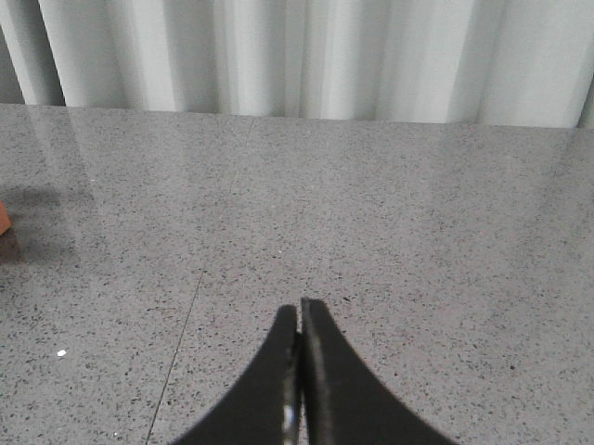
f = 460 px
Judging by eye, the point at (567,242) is 45 cm from the camera.
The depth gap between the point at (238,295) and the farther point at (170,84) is 27 cm.
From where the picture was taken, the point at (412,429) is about 6 cm away.
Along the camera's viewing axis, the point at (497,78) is 66 cm out.
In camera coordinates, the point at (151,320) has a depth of 35 cm.
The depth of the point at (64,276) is 39 cm.
